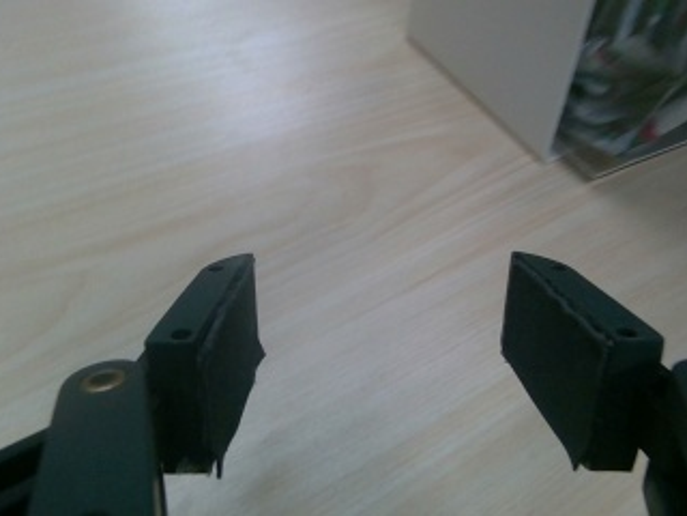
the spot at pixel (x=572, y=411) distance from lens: 7.8 centimetres
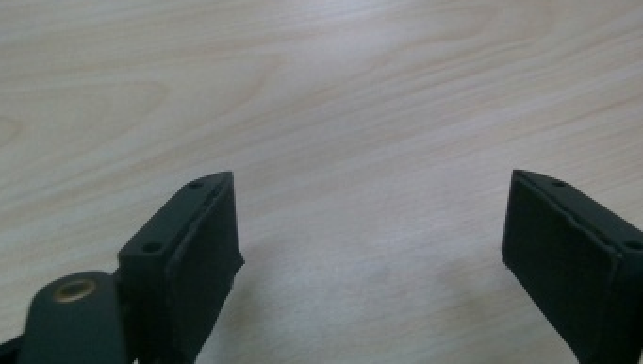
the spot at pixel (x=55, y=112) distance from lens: 14.5 centimetres
